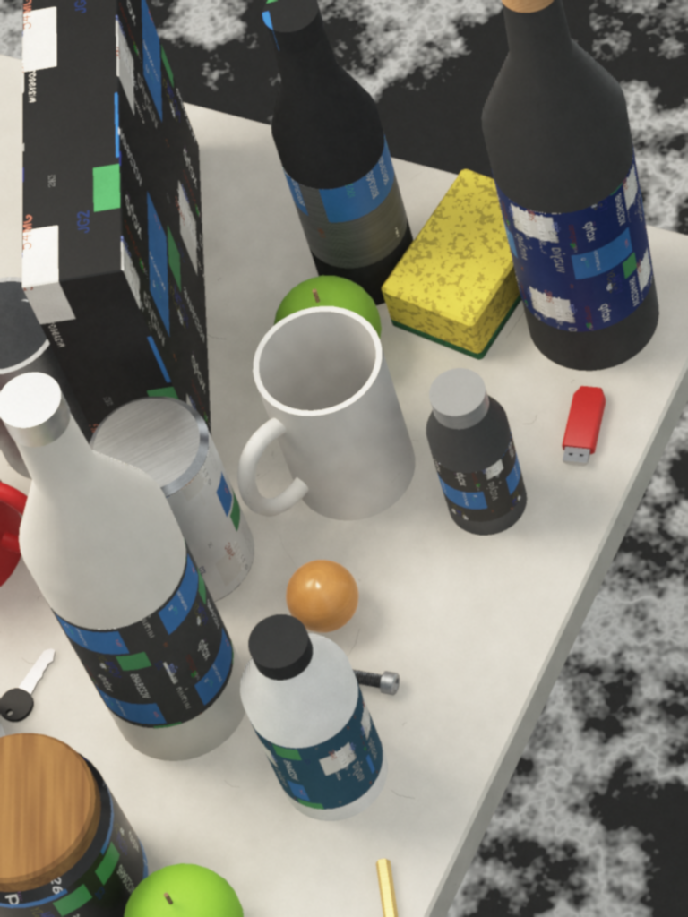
the bottle near (474, 454) distance from viewpoint:
4.9 ft
the plug near (583, 424) depth:
5.2 ft
the ball near (322, 595) to the plug near (583, 424) dist:
0.6 ft
depth to the ball near (322, 595):
5.0 ft
pixel (371, 209) z-depth:
5.2 ft
pixel (629, 256) observed depth:
5.0 ft
shallower of pixel (528, 52) and pixel (218, 272):
Pixel (528, 52)
camera range to the mug near (337, 442):
5.0 ft
